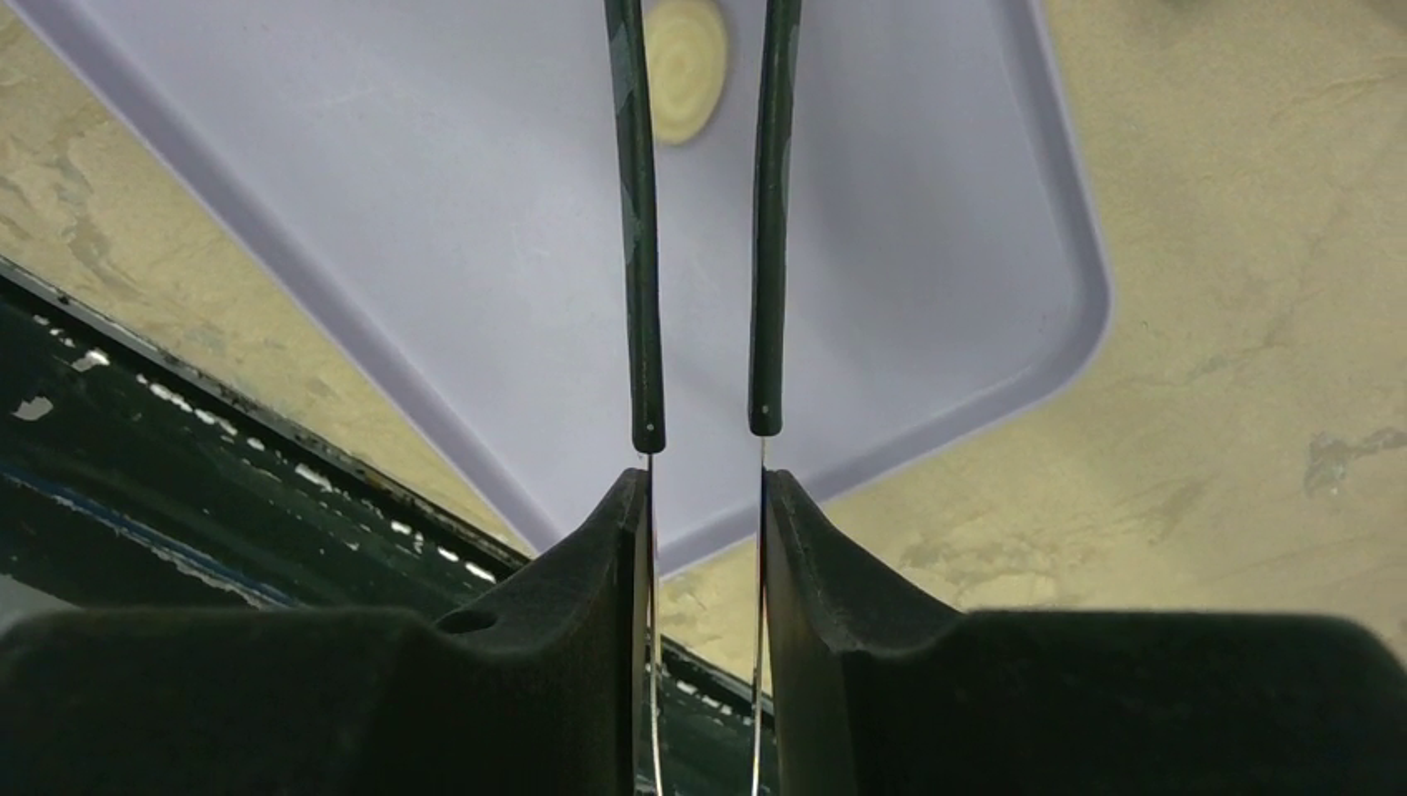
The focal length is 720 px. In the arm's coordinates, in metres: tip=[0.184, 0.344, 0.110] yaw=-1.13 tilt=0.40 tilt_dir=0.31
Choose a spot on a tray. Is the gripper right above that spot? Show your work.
Tray: pixel (384, 131)
Spot straight below the gripper: (695, 313)
Gap right in the image ≈ -0.085 m
Gap up in the image ≈ 0.058 m
Image right, in the arm's axes = (cos(yaw), sin(yaw)) = (cos(-1.13), sin(-1.13)) = (0.427, -0.904)
Image up, in the arm's axes = (-sin(yaw), cos(yaw)) = (0.904, 0.427)
Move = gap right × image right + gap up × image up = -0.085 × (0.427, -0.904) + 0.058 × (0.904, 0.427) = (0.016, 0.102) m
Target = tip + move = (0.184, 0.344) + (0.016, 0.102) = (0.200, 0.446) m
Length of the move = √(0.016² + 0.102²) = 0.103 m
Lined up (within 0.02 m)? 0.103 ≥ 0.02, so no
